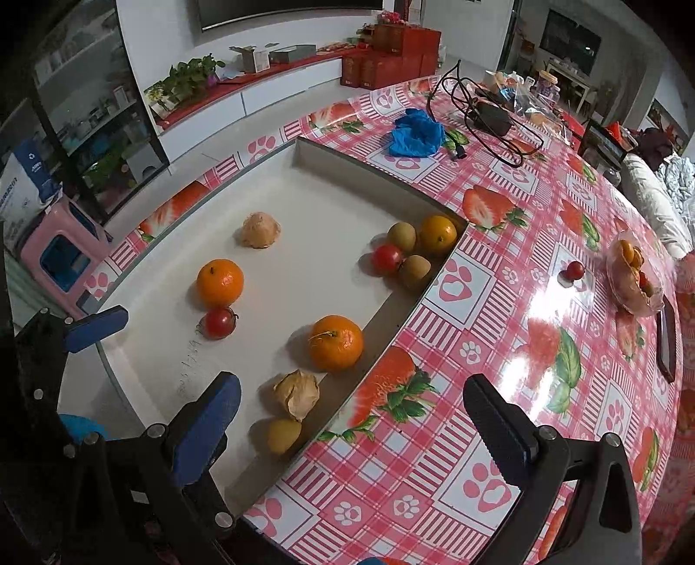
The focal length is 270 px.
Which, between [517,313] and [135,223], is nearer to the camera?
[517,313]

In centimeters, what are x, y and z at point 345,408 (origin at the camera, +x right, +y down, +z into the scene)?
(-0.3, 7.6, 17.2)

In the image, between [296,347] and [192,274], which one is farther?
[192,274]

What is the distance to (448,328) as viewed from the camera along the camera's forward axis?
0.655 ft

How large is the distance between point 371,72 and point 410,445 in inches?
88.01

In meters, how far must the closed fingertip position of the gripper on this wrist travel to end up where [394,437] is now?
0.072

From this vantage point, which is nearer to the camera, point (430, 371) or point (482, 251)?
point (430, 371)

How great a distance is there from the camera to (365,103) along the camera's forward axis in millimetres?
335

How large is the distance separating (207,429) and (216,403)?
0.011 m

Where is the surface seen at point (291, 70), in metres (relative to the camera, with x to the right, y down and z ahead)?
(-0.385, -1.473, 1.248)

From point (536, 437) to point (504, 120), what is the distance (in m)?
0.491

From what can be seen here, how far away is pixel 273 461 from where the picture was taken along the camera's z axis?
150 mm

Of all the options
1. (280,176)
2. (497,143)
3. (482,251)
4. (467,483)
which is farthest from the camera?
(497,143)

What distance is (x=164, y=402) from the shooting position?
16.0cm

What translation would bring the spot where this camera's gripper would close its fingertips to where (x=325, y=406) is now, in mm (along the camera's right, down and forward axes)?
(-18, 37, 40)

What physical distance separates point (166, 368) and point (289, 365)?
4.10 inches

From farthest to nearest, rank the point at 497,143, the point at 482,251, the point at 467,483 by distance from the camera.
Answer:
the point at 497,143, the point at 482,251, the point at 467,483

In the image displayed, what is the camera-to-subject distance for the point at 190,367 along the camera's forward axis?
0.174 meters

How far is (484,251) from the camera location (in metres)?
0.236

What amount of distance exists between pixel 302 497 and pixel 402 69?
101.88 inches

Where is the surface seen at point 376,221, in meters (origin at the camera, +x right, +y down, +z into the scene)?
(0.024, -0.071, 0.243)

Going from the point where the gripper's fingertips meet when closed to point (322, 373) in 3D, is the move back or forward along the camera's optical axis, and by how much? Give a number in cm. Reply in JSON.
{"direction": "forward", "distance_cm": 5.0}

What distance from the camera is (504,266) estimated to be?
0.229 m

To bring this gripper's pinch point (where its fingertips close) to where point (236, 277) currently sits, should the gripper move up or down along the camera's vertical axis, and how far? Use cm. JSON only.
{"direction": "up", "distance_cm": 5.1}

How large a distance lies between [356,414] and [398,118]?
1.294 feet

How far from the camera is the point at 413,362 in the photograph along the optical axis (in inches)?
7.37

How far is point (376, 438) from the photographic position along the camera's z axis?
6.38 inches
